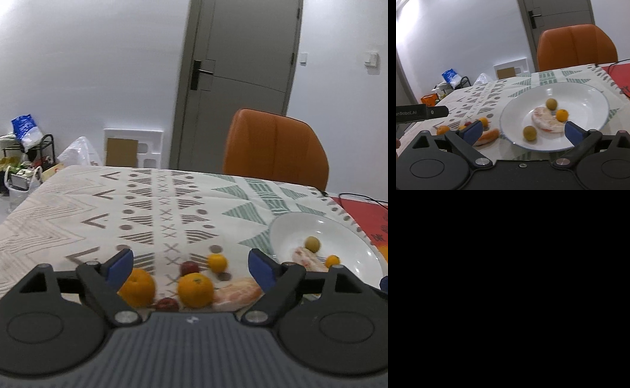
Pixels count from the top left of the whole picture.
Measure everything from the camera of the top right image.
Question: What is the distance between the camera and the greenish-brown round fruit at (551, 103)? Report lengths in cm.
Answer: 28.2 cm

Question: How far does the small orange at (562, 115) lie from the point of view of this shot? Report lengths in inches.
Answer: 9.5 in

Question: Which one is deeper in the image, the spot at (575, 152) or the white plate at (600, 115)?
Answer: the white plate at (600, 115)

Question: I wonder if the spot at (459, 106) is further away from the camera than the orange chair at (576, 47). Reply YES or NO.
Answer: NO

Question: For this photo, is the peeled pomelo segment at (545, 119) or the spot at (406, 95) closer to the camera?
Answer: the peeled pomelo segment at (545, 119)

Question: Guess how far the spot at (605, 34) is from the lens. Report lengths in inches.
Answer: 23.6 in

